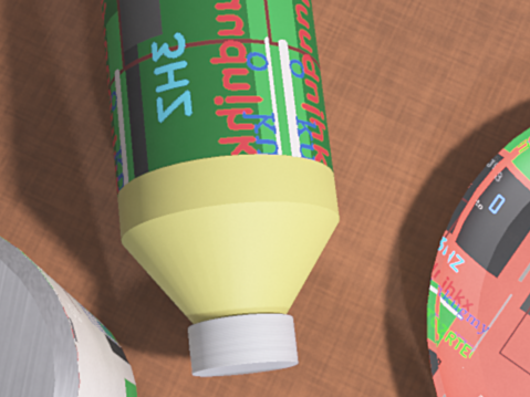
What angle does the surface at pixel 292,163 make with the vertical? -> about 55°
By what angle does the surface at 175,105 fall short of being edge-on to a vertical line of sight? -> about 69°
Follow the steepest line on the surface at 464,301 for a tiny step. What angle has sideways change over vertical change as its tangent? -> about 69°
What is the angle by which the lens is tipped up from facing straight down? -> about 15°
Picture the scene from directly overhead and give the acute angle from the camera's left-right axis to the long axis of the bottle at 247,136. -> about 84°
